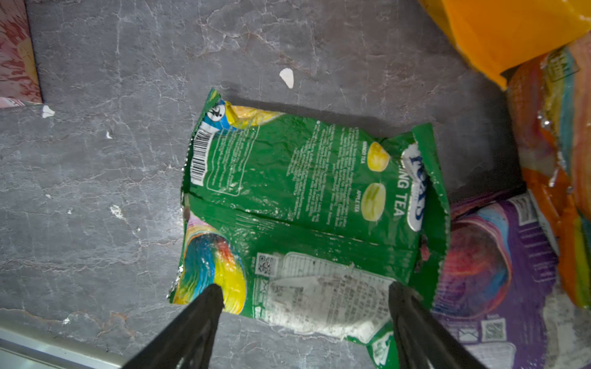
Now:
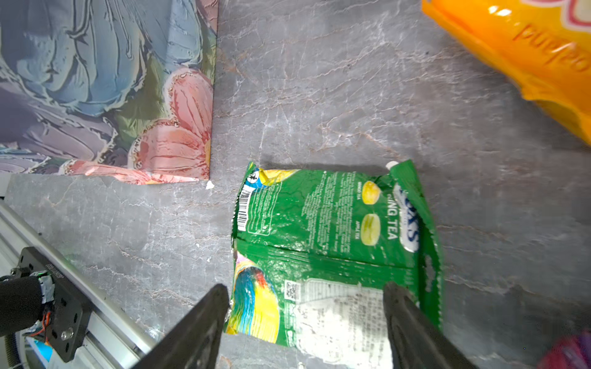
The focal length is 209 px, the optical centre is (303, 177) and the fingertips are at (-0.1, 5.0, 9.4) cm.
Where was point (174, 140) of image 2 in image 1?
out of view
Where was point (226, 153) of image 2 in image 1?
[63, 63]
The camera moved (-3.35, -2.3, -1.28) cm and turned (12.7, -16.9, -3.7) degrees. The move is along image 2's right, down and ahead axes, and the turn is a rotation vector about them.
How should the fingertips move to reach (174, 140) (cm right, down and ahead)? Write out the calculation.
In image 1: out of view, so can't triangulate
Depth by eye ≈ 18.4 cm
Right of the camera ≈ -11.4 cm
Down from the camera ≈ -3.0 cm
Offset = (right, down, depth) - fingertips = (-11.4, -3.0, 18.4) - (-0.1, 5.0, 9.4) = (-11.3, -8.0, 9.0) cm
Between the fingers? no
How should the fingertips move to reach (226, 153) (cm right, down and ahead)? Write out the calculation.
In image 1: (63, 63)
Lens distortion: small
With the camera's turn undone = (63, 63) rotated by (-12.7, 16.9, 3.7) degrees = (188, 126)
Parallax in x = 188 - 226 = -38 px
Pixels from centre = 188 - 303 = -115 px
Depth = (focal length × move right - pixels from centre × move ahead) / parallax = (209 × (-3.35) - (-115) × (-1.28)) / (-38) = (-700.15 - 147.2) / (-38) = -847.35 / (-38) = 22.3 cm
Right of the camera ≈ -8.2 cm
Down from the camera ≈ -2.3 cm
Offset = (right, down, depth) - fingertips = (-8.2, -2.3, 22.3) - (-0.1, 5.0, 9.4) = (-8.1, -7.3, 12.9) cm
Between the fingers? no
